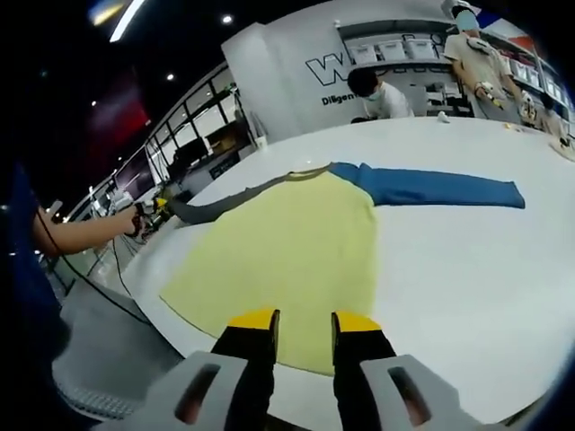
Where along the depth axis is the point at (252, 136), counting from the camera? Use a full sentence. The point at (252, 136) has a depth from the camera of 257.2 cm.
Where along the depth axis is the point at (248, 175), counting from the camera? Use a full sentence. The point at (248, 175) has a depth from the camera of 71.7 cm.
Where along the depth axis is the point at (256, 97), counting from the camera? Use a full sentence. The point at (256, 97) has a depth from the camera of 232.7 cm.
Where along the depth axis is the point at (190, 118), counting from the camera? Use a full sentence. The point at (190, 118) has a depth from the camera of 353.9 cm.
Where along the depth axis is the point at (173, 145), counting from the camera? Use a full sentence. The point at (173, 145) has a depth from the camera of 405.0 cm.
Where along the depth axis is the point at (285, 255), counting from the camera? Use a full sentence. The point at (285, 255) has a depth from the camera of 26.5 cm.
